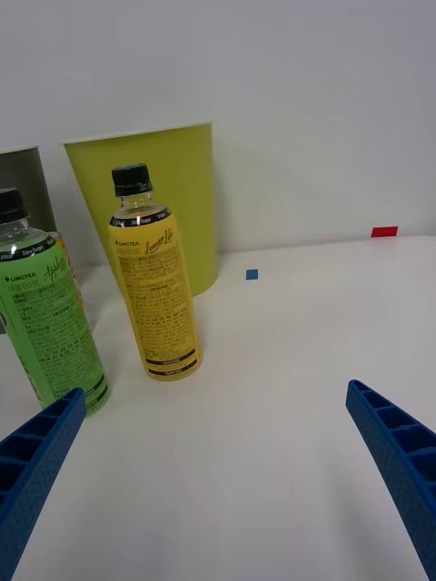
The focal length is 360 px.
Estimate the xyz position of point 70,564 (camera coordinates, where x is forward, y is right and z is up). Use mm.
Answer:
(222, -92, -172)

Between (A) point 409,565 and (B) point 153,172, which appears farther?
(B) point 153,172

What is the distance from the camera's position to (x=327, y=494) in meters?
0.242

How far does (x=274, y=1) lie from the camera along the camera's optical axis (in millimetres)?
484

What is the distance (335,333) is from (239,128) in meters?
0.363

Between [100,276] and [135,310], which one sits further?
[100,276]

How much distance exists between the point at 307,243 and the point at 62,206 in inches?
17.81

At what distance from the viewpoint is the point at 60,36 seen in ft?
1.685

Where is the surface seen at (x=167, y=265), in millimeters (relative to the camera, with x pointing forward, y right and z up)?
(310, -43, 22)

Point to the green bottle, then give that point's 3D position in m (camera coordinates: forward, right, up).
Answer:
(49, 327), at (0.283, -0.133, -0.029)

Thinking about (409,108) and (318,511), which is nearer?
(318,511)

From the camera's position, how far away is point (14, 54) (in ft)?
1.728

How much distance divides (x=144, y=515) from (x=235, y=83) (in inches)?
21.97

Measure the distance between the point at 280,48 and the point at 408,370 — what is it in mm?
471

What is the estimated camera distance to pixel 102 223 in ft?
1.538

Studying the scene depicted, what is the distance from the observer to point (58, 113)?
566 millimetres

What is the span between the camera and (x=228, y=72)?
1.732 feet

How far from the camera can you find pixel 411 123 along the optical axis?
21.72 inches

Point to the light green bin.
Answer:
(172, 163)

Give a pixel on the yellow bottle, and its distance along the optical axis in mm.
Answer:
[154,290], 314 mm
